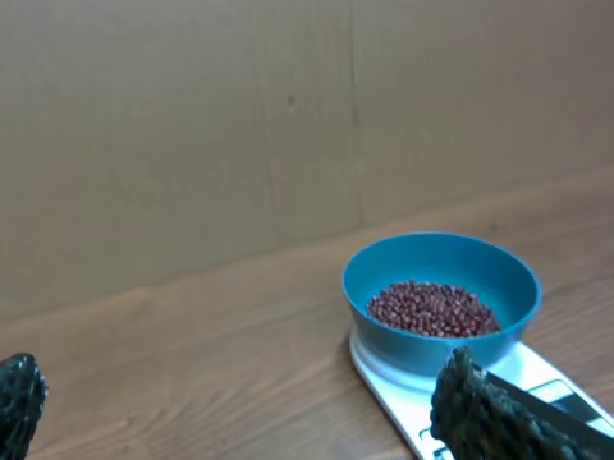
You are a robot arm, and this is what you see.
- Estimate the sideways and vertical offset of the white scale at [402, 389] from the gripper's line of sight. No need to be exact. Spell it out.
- Right by six inches / down by nine inches
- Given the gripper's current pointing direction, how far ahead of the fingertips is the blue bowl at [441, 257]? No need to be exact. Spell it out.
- Thirteen inches
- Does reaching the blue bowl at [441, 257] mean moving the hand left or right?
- Right
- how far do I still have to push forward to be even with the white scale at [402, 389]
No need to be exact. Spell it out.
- Eight inches
